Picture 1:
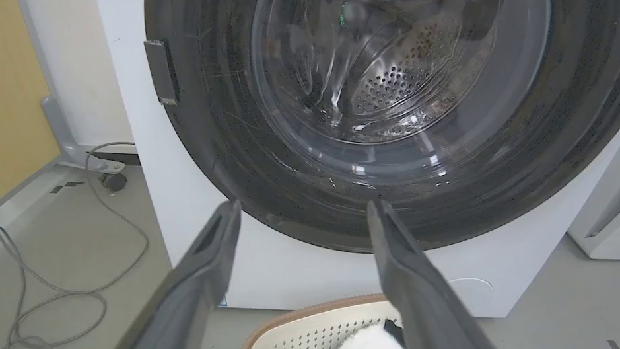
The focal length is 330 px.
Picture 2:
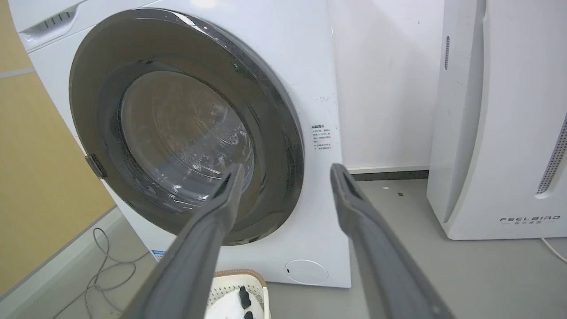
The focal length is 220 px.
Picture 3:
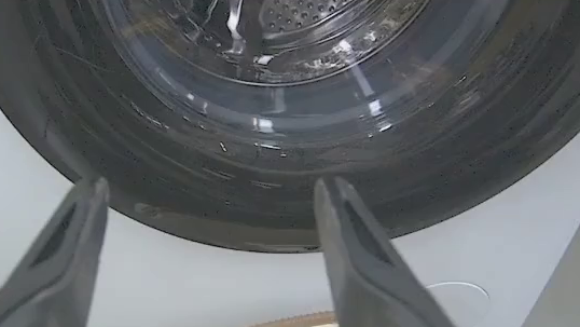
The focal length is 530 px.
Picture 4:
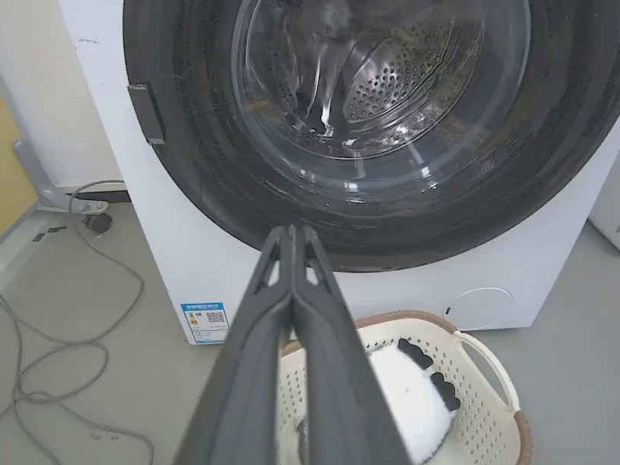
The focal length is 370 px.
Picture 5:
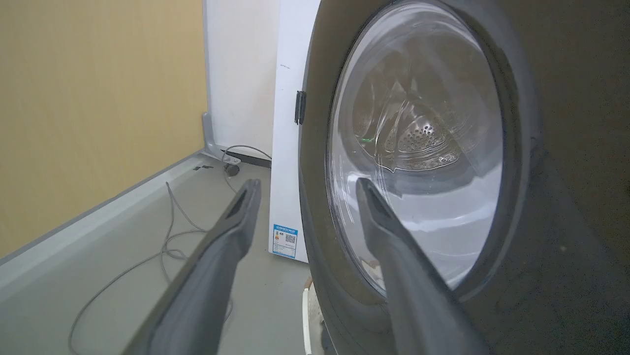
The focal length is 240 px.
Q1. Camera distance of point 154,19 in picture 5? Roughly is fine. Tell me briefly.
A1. Around 30 inches.

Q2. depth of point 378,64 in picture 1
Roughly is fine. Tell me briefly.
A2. Estimated at 15 inches.

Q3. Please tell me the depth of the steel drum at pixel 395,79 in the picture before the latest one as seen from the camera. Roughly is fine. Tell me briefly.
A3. Somewhere near 17 inches.

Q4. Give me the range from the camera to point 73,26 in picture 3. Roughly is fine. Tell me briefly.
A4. 14 inches from the camera.

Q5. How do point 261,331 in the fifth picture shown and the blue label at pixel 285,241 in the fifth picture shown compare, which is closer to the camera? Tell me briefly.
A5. Closer: point 261,331 in the fifth picture shown

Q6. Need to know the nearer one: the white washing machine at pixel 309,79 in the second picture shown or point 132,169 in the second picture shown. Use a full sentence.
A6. The closer one is the white washing machine at pixel 309,79 in the second picture shown.

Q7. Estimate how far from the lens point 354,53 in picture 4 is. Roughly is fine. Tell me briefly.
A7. Looks like 16 inches.

